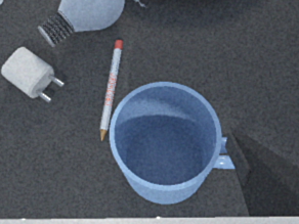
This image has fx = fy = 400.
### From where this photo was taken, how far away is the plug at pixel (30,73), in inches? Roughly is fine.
14 in

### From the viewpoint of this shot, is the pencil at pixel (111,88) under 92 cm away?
yes

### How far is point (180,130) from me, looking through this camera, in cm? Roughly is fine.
36 cm

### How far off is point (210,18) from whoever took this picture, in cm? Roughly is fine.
40 cm

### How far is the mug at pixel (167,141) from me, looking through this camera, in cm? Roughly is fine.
36 cm

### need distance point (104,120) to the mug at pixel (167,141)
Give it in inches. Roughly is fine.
2 in

